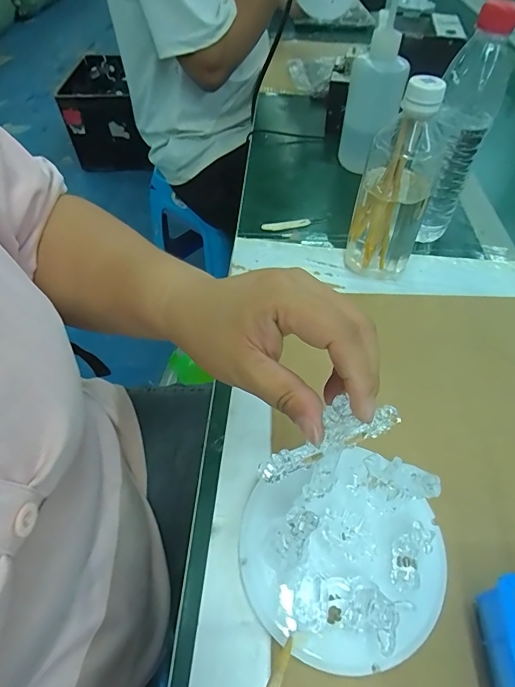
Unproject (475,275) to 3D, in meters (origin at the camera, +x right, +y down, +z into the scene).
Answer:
(0.246, -0.076, 0.439)

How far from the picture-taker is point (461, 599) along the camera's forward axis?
25.2cm

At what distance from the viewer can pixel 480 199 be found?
550 millimetres

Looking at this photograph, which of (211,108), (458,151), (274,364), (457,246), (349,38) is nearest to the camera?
(274,364)

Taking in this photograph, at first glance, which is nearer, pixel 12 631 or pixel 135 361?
pixel 12 631

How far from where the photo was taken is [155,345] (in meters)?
0.90

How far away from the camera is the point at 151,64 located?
0.79 m

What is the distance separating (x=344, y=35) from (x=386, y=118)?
2.453ft

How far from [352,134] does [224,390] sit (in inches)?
16.19

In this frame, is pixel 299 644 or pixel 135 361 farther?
pixel 135 361

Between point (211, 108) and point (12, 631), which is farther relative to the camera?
point (211, 108)

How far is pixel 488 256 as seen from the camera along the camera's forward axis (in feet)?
1.53

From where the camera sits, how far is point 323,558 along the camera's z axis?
251mm

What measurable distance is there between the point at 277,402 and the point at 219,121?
2.718 ft

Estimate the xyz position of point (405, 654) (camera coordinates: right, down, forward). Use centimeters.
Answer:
(8.5, 17.7, 23.3)

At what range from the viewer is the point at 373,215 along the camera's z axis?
1.261 feet

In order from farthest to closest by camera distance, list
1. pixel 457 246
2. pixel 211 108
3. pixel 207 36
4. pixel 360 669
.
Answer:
pixel 211 108
pixel 207 36
pixel 457 246
pixel 360 669

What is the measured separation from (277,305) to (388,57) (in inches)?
18.13

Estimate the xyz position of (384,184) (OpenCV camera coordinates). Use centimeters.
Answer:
(12.3, -15.4, 38.0)

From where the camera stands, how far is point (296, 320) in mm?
186

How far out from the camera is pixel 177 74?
2.698 feet

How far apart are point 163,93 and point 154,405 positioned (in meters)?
0.68

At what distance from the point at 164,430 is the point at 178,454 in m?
0.04
